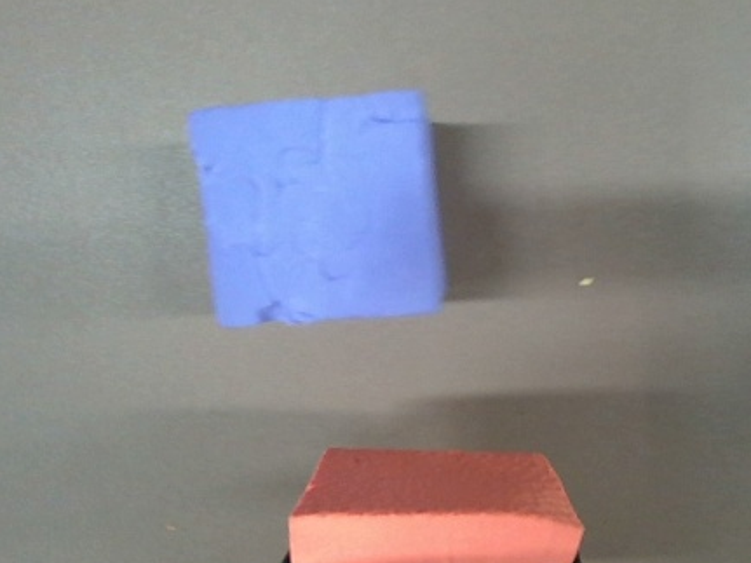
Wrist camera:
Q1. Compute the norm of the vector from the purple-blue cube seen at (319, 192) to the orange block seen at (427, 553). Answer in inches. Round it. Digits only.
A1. 4

